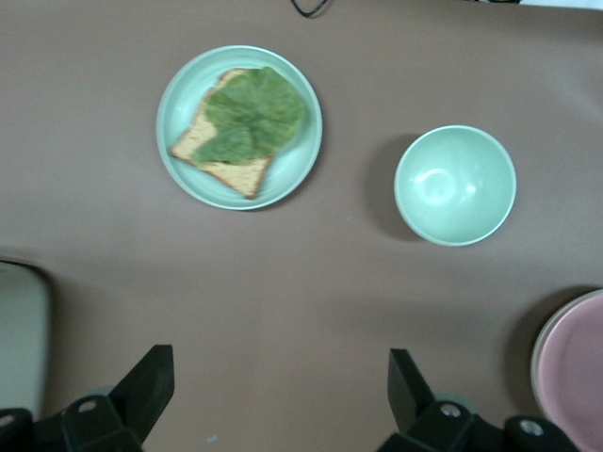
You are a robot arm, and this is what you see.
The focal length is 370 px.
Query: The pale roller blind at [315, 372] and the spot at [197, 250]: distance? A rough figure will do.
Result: This image doesn't seem to have a pale roller blind in it.
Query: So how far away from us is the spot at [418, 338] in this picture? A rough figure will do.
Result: Approximately 46 centimeters.
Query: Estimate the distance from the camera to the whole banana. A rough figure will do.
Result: I don't see the whole banana anywhere in the frame.
